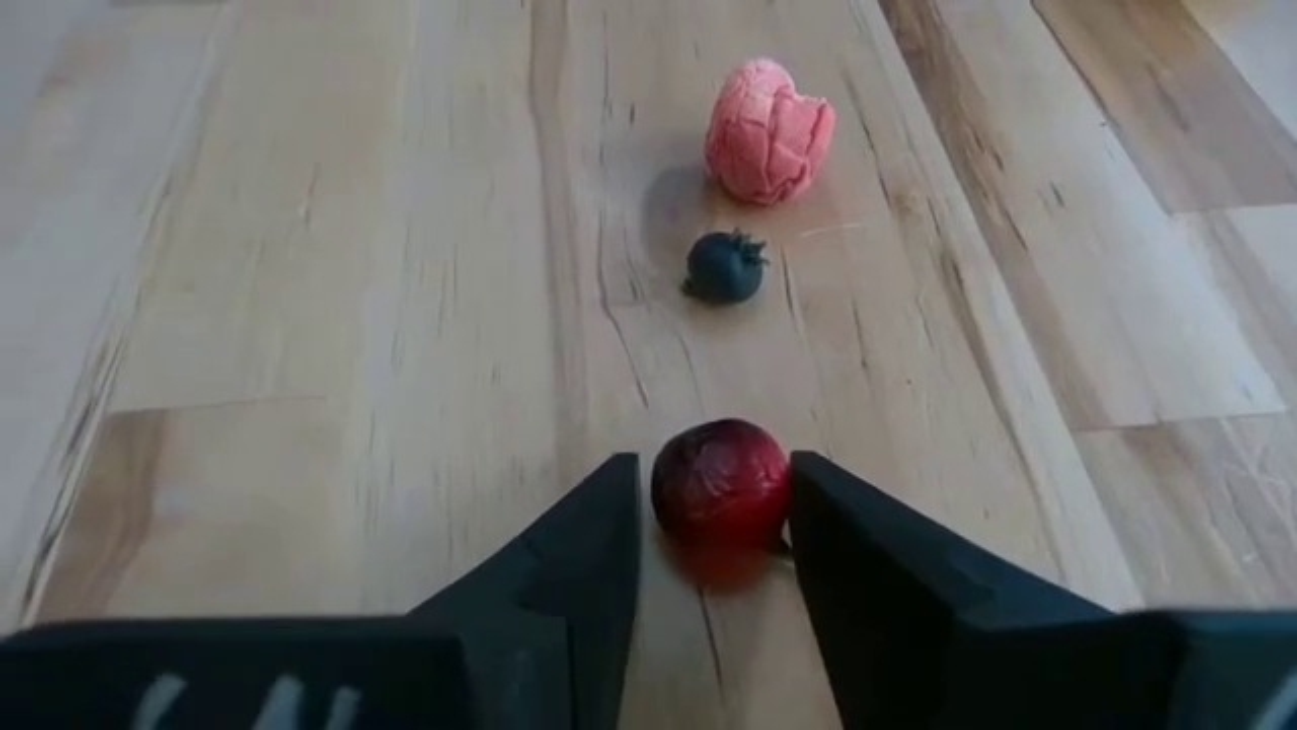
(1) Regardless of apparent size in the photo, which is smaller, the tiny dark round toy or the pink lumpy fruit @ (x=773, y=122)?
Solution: The tiny dark round toy.
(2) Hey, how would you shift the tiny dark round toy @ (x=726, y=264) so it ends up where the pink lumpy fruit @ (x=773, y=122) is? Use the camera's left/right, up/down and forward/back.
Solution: 1.0 cm right, 2.9 cm up, 0.3 cm forward.
